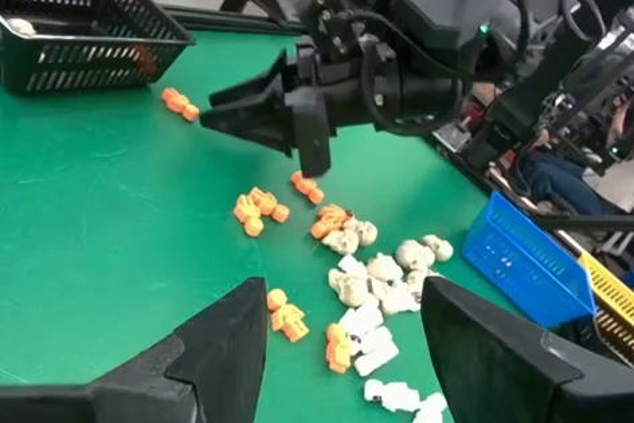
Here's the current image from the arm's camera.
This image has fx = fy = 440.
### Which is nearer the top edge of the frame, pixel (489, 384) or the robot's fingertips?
the robot's fingertips

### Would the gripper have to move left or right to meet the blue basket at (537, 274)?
right

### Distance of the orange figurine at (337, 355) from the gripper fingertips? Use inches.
about 6.6 in

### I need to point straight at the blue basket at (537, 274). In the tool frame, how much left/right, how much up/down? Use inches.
right: 9.2 in and down: 5.9 in

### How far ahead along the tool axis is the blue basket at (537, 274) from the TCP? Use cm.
about 31.0 cm

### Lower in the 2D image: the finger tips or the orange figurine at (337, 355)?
the orange figurine at (337, 355)

